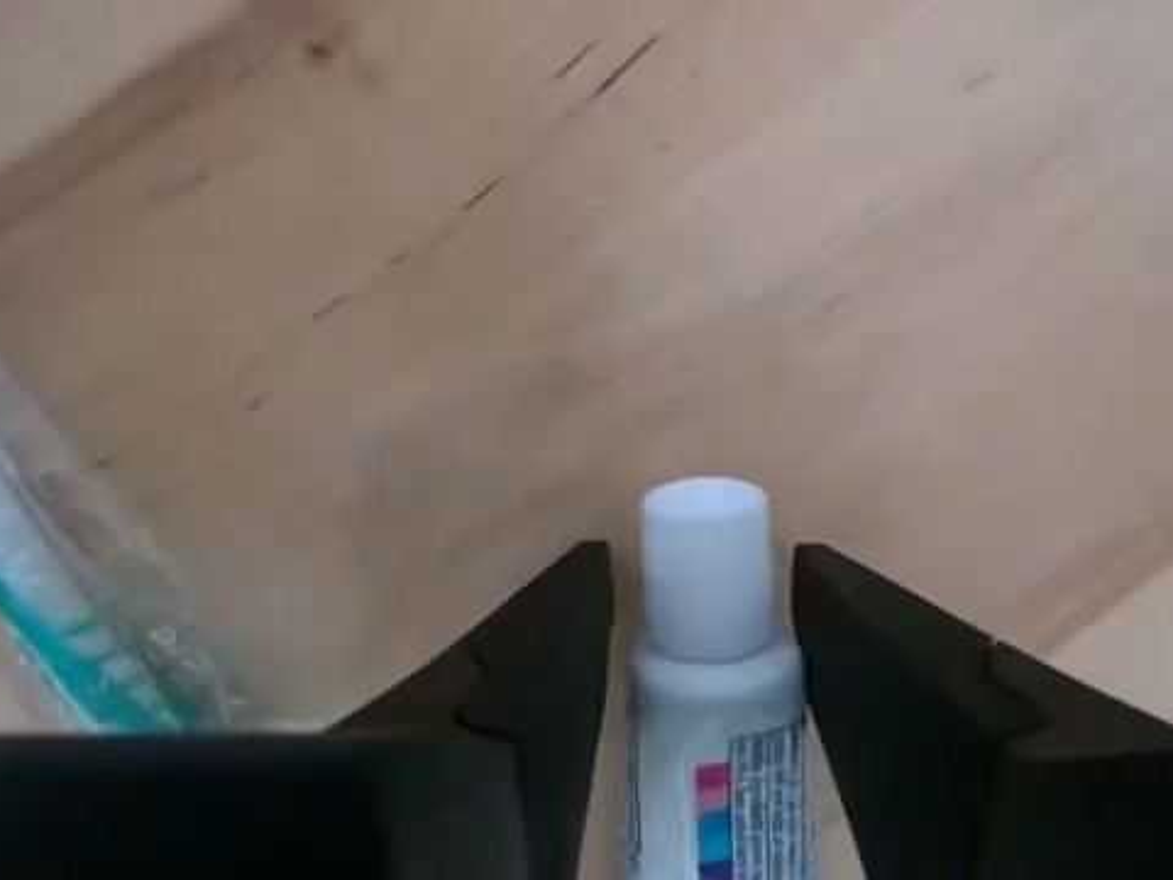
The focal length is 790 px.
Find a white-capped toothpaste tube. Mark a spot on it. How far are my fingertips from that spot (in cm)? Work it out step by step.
Where the fingertips would meet: pixel (705, 585), depth ≈ 11.0 cm
White-capped toothpaste tube: pixel (719, 827), depth ≈ 9.1 cm
Forward = object depth - fingertip depth = 9.1 - 11.0 = -1.9 cm
Right of the fingertips ≈ 0.0 cm
Down from the fingertips ≈ 2.5 cm
Total distance = √(forward² + right² + down²) = √((-1.9)² + 0.0² + 2.5²) = 3.1 cm
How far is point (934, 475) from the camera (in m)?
0.11
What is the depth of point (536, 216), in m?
0.10
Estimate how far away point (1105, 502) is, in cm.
11.8
